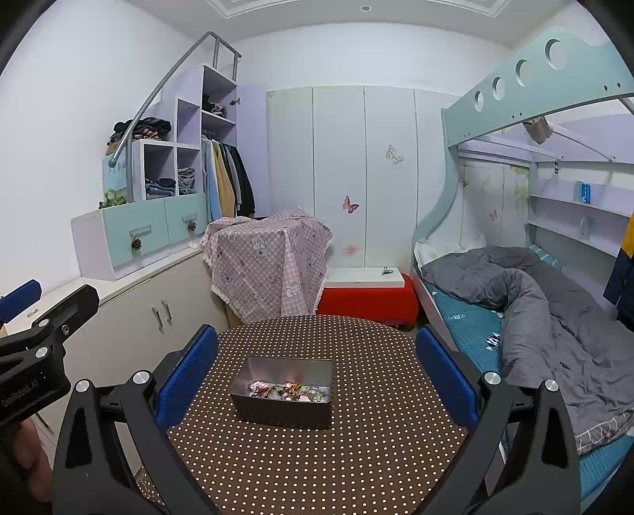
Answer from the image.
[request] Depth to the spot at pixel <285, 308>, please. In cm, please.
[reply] 119.1 centimetres
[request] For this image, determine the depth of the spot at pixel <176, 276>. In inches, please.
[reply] 39.6 inches
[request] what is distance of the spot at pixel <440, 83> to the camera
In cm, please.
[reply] 141.0 centimetres
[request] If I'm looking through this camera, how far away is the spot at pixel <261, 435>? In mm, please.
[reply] 284 millimetres
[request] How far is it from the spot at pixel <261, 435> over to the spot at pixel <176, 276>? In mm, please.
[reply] 930 millimetres
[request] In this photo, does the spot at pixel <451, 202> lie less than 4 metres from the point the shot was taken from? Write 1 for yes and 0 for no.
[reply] 1
